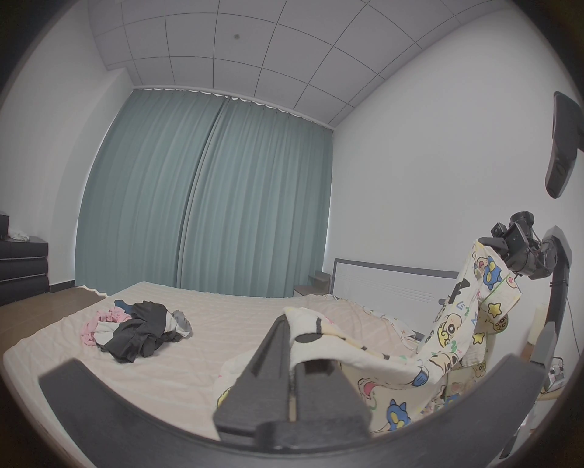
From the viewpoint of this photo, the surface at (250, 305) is 119.9 centimeters away.
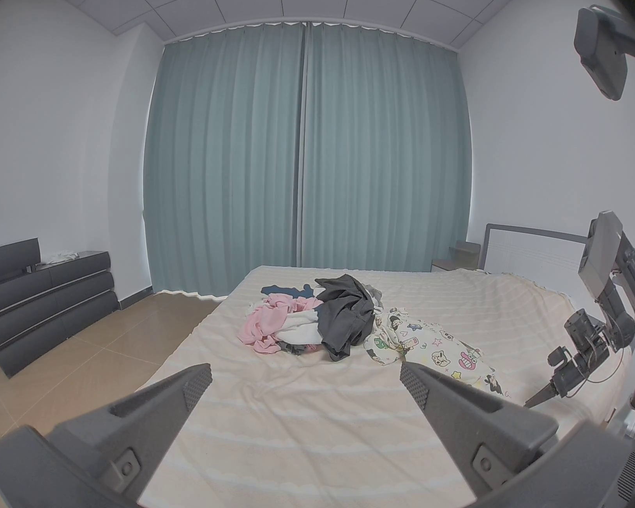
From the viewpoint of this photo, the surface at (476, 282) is 115.9 centimeters away.
